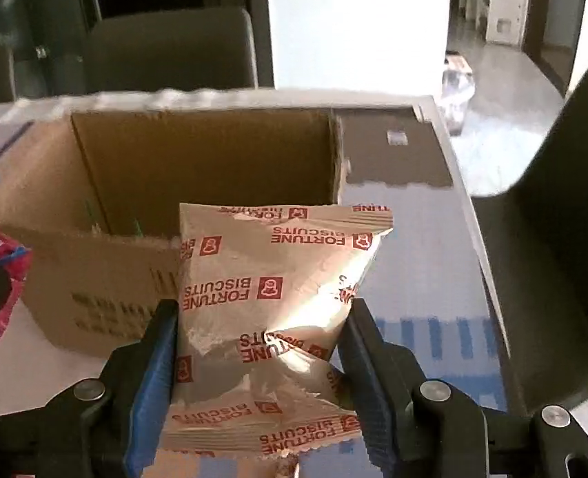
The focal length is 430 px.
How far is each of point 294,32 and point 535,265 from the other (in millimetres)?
1048

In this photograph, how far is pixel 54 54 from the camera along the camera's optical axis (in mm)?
1559

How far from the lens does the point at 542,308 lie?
59.7cm

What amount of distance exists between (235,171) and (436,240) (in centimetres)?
21.0

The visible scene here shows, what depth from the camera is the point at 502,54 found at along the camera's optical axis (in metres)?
2.810

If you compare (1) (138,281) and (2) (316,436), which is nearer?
(2) (316,436)

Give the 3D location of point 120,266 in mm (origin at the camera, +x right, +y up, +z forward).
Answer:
(-93, -16, 216)

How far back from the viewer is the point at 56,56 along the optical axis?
1.564 metres

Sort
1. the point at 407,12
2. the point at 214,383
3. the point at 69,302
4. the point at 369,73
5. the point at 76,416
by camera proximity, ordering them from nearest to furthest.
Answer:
the point at 76,416 < the point at 214,383 < the point at 69,302 < the point at 407,12 < the point at 369,73

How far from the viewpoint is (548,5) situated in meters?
2.550

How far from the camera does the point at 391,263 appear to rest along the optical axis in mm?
389

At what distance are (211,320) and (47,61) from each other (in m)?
2.025

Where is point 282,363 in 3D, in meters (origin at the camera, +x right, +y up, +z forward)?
(-0.002, -0.029, 0.095)

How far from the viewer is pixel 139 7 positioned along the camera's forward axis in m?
2.879

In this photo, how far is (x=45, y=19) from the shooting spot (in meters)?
1.439

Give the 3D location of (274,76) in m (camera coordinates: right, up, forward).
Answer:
(-0.063, 0.563, 1.406)

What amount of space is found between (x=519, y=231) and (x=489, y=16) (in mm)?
2955

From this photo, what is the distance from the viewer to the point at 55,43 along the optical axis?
1.518 m

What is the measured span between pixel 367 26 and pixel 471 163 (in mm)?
832

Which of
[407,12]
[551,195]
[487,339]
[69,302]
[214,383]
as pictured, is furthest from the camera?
[407,12]

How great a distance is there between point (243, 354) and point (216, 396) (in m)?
0.012

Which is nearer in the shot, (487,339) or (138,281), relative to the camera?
(138,281)

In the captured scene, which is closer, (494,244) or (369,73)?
(494,244)
